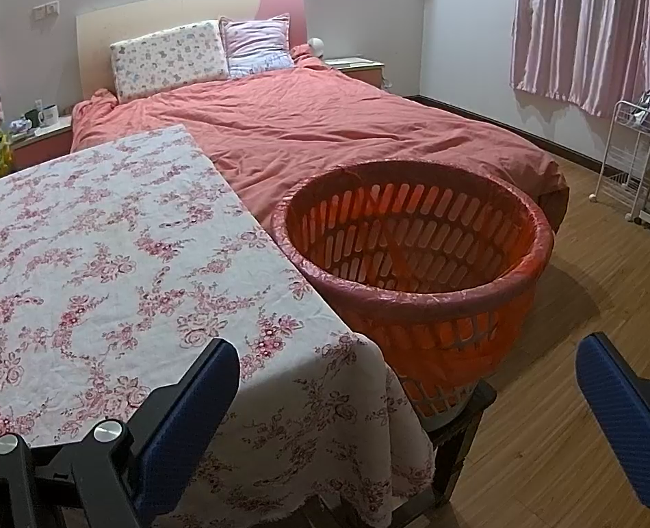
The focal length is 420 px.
- How far does the spot at (546, 68) lie from the point of view of this shot? No need to be exact. Reply in plain English.
- The spot at (546, 68) appears at a camera distance of 2.1 m.
- Give the depth of the spot at (348, 33) relative to the camera. No need to be exact. Reply in plain English.
- The distance between the lens and the spot at (348, 33) is 2.7 m.
- Is the spot at (269, 190) more in the foreground than the spot at (262, 249)? (Y/N)
- N
- Which is at less depth: the spot at (85, 58) or the spot at (278, 423)? Reply in plain English.
- Between the spot at (85, 58) and the spot at (278, 423), the one closer to the camera is the spot at (278, 423).
- So how far away from us is the spot at (343, 88) in this picture? No need to be exact. Reply in plain English.
- The camera sees the spot at (343, 88) at a depth of 1.9 m.
- How long would a straight line from the spot at (85, 58) to the spot at (269, 190) be? No need to be exact. Reply in plain English.
- A straight line from the spot at (85, 58) to the spot at (269, 190) would be 1.8 m long.
